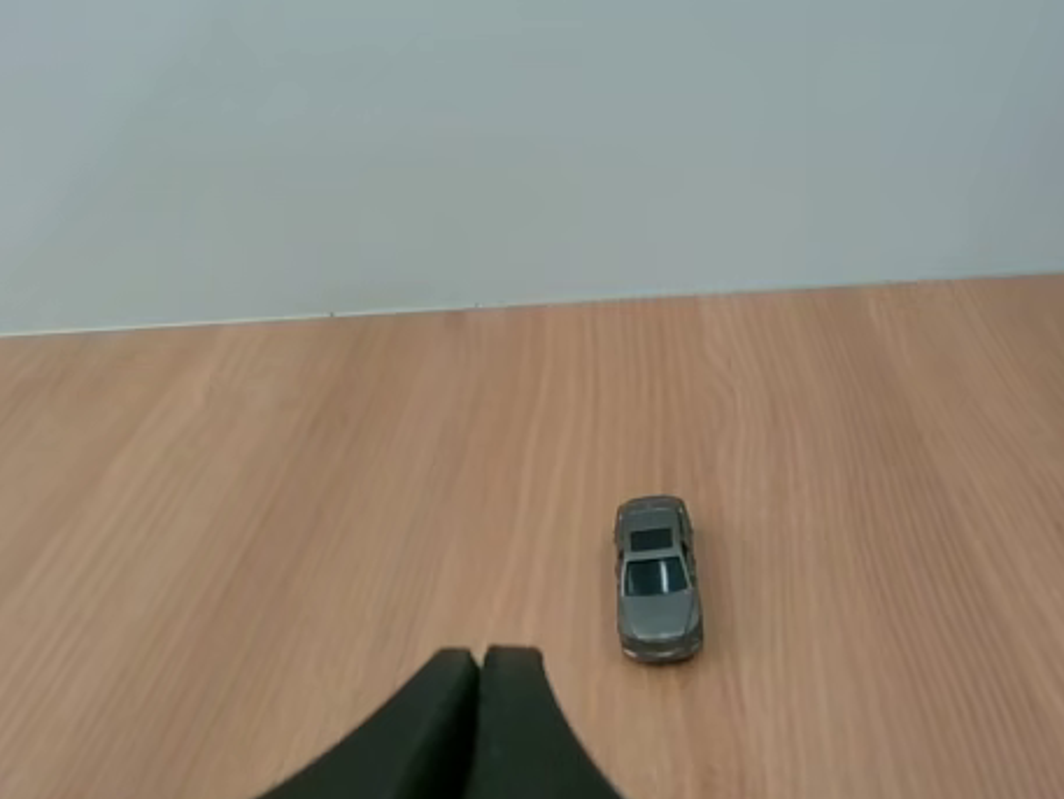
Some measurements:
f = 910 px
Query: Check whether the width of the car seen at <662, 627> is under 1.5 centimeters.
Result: no
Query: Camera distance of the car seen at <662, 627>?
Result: Approximately 10.8 inches.
